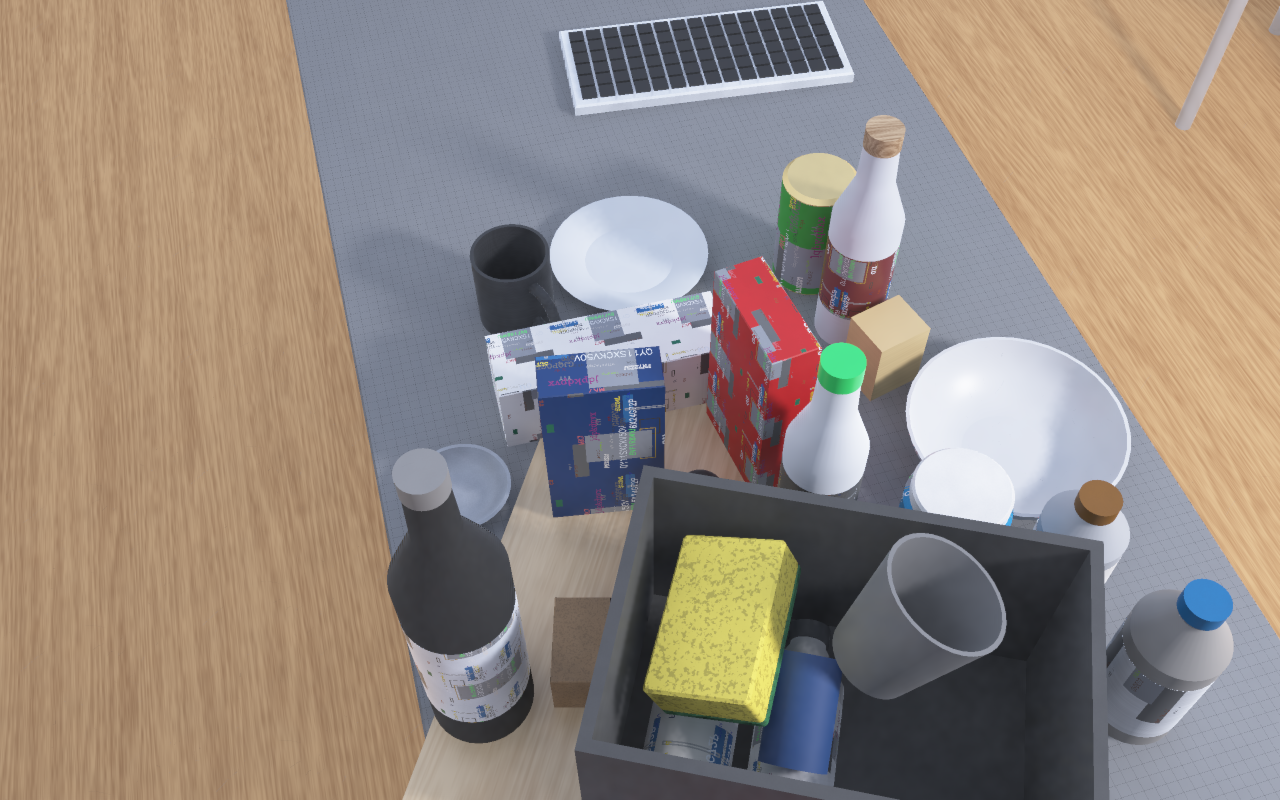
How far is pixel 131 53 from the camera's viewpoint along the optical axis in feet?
8.014

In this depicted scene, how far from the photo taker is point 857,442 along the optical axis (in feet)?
2.765

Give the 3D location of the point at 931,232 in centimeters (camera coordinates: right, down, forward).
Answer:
(28.2, -16.2, 118.3)

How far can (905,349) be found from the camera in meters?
1.026

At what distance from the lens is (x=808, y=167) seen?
106.2 centimetres

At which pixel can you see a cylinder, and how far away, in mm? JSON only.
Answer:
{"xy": [802, 714], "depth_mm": 771}

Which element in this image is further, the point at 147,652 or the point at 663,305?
the point at 147,652

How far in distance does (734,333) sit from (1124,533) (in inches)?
12.33

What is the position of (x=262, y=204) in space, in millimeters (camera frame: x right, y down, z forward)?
(-675, -349, 2186)

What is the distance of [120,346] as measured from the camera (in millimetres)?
1994

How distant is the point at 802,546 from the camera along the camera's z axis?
2.774 feet

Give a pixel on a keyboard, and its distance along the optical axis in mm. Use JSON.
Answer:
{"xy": [702, 57], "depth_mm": 1317}

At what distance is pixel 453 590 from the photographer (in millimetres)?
719

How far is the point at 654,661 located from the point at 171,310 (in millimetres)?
1523

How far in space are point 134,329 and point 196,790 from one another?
2.659 feet

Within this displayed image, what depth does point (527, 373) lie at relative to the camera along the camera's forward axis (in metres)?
0.994

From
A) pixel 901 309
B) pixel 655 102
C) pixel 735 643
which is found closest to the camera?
pixel 735 643

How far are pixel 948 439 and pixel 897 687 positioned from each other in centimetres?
32.4

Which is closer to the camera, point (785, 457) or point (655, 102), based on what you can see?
point (785, 457)
